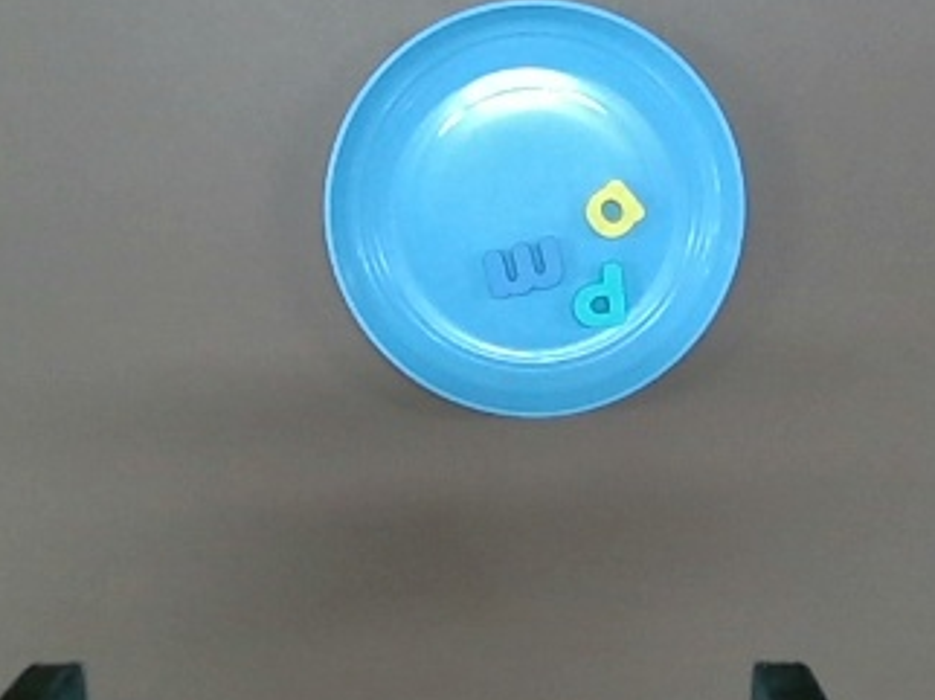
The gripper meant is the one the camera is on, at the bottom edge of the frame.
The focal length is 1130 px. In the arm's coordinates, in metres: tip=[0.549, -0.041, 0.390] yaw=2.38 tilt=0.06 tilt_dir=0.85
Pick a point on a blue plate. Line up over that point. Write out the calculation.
Blue plate: pixel (431, 135)
Going straight down, the gripper lands at: (471, 276)
Error right in the image ~ -0.017 m
Error up in the image ~ 0.069 m
Image right, in the arm's axes = (cos(yaw), sin(yaw)) = (cos(2.38), sin(2.38)) = (-0.724, 0.690)
Image up, in the arm's axes = (-sin(yaw), cos(yaw)) = (-0.690, -0.724)
Move = error right * image right + error up * image up = -0.017 * (-0.724, 0.690) + 0.069 * (-0.690, -0.724) = (-0.035, -0.062) m
Target = tip + move = (0.549, -0.041) + (-0.035, -0.062) = (0.514, -0.103) m
Distance to move = sqrt((-0.035)**2 + (-0.062)**2) = 0.071 m
Lined up before the move (within 0.02 m)? 0.071 >= 0.02, so no
